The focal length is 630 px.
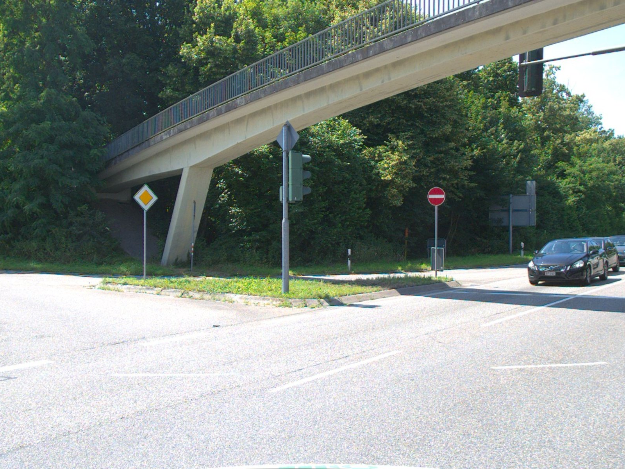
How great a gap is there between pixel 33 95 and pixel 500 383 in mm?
30076

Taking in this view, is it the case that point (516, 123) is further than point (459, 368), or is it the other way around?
point (516, 123)

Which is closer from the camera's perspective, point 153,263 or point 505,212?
point 153,263

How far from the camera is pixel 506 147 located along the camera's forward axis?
4383 cm

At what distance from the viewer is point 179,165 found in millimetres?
27962

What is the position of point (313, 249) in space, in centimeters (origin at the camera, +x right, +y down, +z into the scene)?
(2, 69, 3086)

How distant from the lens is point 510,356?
807 centimetres

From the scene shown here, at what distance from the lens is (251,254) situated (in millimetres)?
29177

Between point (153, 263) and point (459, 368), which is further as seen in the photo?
point (153, 263)

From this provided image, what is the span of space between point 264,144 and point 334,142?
7.97 metres

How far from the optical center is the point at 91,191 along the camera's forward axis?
119ft

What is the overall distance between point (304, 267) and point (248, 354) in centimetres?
1989

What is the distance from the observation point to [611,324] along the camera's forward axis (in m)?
10.8

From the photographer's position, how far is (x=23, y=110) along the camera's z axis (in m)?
29.8

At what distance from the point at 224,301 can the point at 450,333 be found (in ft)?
22.3

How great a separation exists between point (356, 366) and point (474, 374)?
4.68 feet

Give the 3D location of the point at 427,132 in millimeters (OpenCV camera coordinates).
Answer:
(6648, -5603, 36496)

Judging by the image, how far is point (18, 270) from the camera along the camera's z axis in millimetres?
27477

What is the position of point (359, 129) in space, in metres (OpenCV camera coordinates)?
(2.72, -5.79, 36.48)

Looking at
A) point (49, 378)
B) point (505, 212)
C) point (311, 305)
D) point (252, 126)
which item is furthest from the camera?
point (505, 212)

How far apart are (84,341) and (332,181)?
84.5 ft

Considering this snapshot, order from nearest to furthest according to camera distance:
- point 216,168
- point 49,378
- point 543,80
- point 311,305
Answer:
point 49,378 → point 311,305 → point 543,80 → point 216,168

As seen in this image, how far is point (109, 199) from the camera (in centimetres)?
3674
